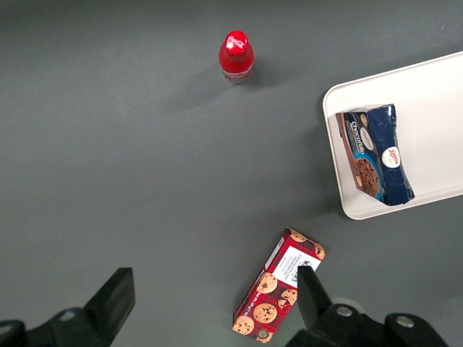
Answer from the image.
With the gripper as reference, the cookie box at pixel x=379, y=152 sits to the right.
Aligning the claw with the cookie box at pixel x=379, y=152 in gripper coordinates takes 22.3 centimetres to the right and 4.8 centimetres up.
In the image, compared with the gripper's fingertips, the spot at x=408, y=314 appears lower.
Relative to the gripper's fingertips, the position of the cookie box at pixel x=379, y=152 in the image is higher.
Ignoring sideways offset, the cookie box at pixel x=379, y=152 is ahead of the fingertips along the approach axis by 24.8 centimetres.
